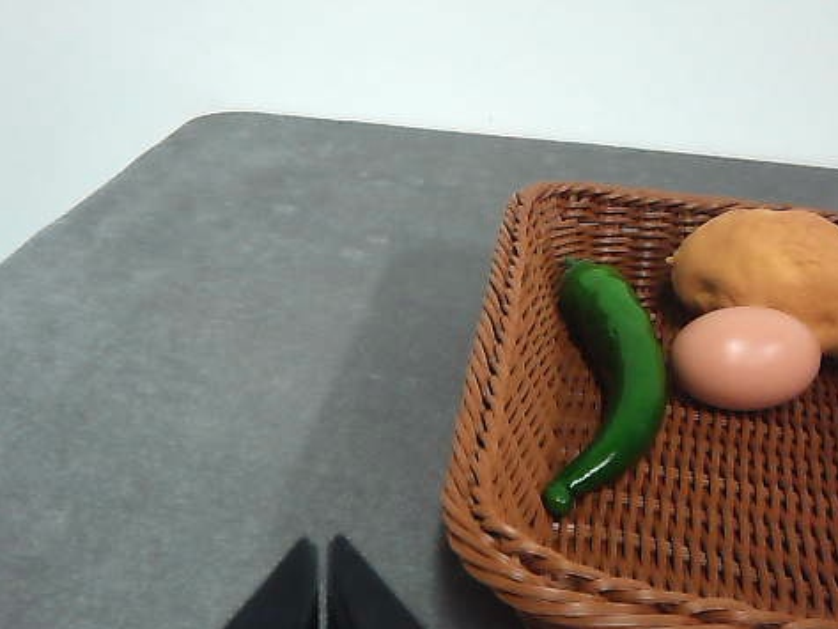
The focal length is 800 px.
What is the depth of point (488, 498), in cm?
21.7
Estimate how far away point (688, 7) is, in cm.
62.5
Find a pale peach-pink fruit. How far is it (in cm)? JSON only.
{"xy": [744, 357], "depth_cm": 32.4}
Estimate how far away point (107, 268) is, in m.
0.460
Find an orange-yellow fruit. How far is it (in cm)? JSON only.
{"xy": [782, 275], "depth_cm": 35.0}
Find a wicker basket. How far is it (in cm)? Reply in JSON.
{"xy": [504, 473], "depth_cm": 24.7}
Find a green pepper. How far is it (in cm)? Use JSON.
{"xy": [615, 376], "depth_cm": 32.8}
